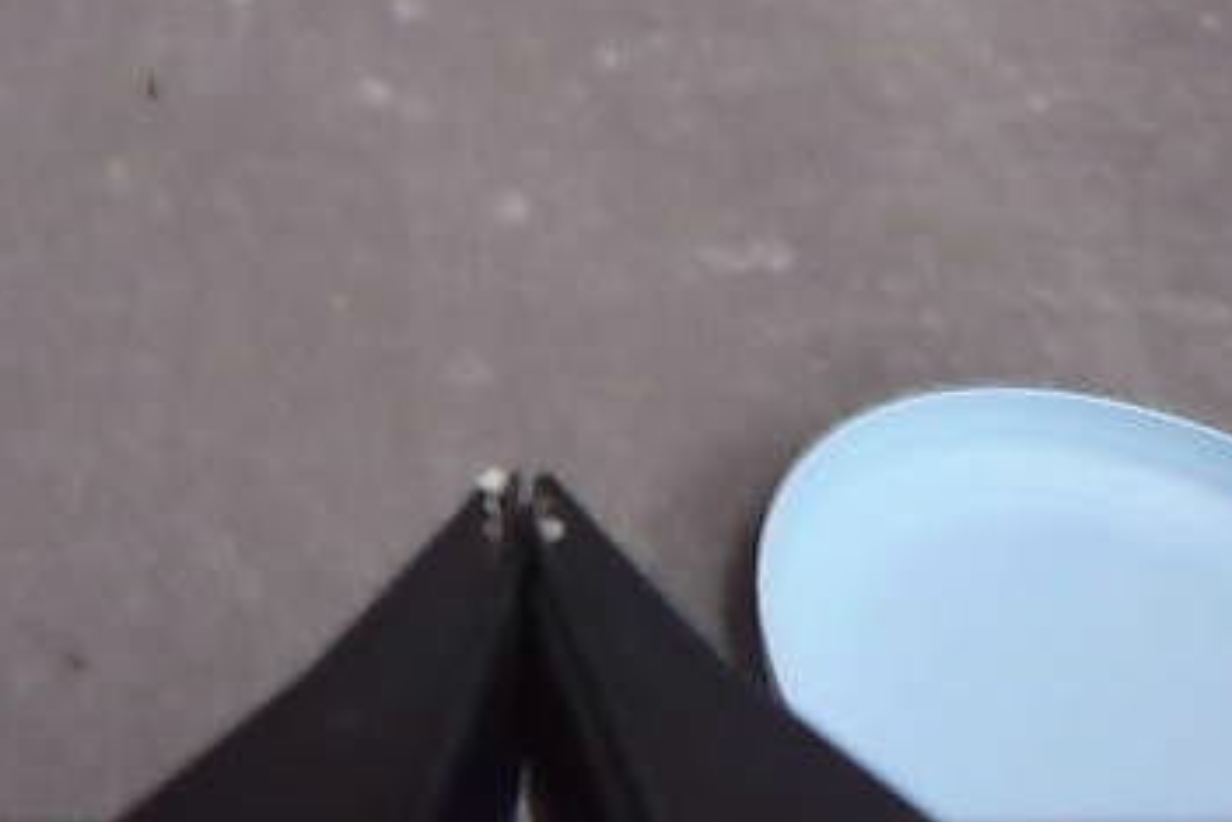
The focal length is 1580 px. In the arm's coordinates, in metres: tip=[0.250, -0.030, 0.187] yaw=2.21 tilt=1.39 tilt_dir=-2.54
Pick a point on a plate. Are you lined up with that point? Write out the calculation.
Plate: at (1160, 645)
Going straight down, the gripper lands: below the image
Offset right in the image ≈ 0.191 m
Offset up in the image ≈ 0.180 m
Image right, in the arm's axes = (cos(yaw), sin(yaw)) = (cos(2.21), sin(2.21)) = (-0.597, 0.803)
Image up, in the arm's axes = (-sin(yaw), cos(yaw)) = (-0.803, -0.597)
Move = offset right × image right + offset up × image up = 0.191 × (-0.597, 0.803) + 0.180 × (-0.803, -0.597) = (-0.259, 0.046) m
Goal = tip + move = (0.250, -0.030) + (-0.259, 0.046) = (-0.009, 0.016) m
Distance to move = √((-0.259)² + 0.046²) = 0.263 m
Lined up (within 0.02 m)? 0.263 ≥ 0.02, so no
